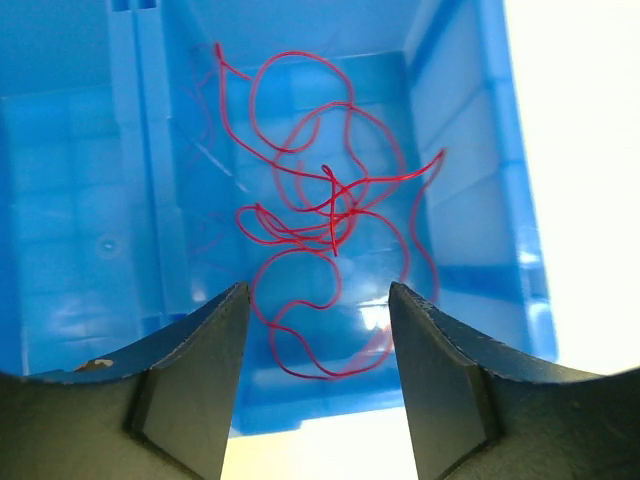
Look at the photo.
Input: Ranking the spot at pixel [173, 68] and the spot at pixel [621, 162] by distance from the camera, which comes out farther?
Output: The spot at pixel [621, 162]
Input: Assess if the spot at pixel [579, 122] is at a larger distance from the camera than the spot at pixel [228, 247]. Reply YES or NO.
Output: YES
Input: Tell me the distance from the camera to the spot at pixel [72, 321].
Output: About 25.7 cm
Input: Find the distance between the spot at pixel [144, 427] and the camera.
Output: About 6.4 cm
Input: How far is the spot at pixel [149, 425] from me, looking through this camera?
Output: About 6.6 cm
